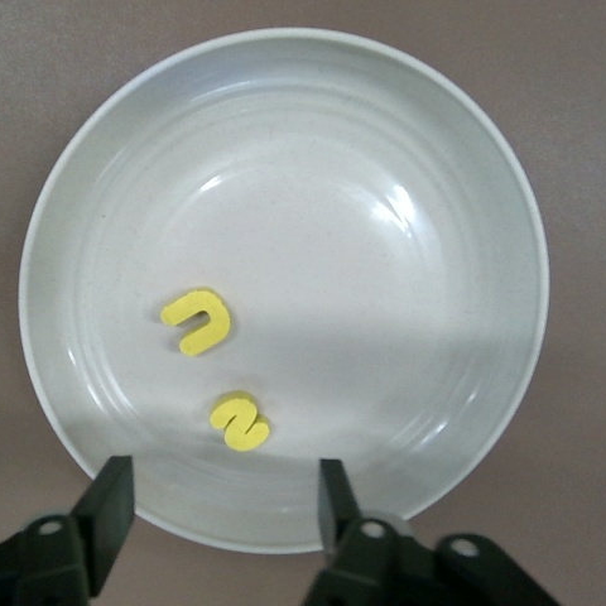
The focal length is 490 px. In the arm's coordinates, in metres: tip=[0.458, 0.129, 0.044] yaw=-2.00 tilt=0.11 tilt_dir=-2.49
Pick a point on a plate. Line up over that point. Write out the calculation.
Plate: pixel (56, 229)
Spot straight below the gripper: (224, 431)
Offset right in the image ≈ -0.058 m
Offset up in the image ≈ 0.084 m
Image right, in the arm's axes = (cos(yaw), sin(yaw)) = (cos(-2.00), sin(-2.00)) = (-0.416, -0.909)
Image up, in the arm's axes = (-sin(yaw), cos(yaw)) = (0.909, -0.416)
Move = offset right · image right + offset up · image up = -0.058 · (-0.416, -0.909) + 0.084 · (0.909, -0.416) = (0.100, 0.018) m
New position = tip + move = (0.458, 0.129) + (0.100, 0.018) = (0.558, 0.147) m
Length of the move = √(0.100² + 0.018²) = 0.102 m
Lined up to begin with (within 0.02 m)? 0.102 ≥ 0.02, so no
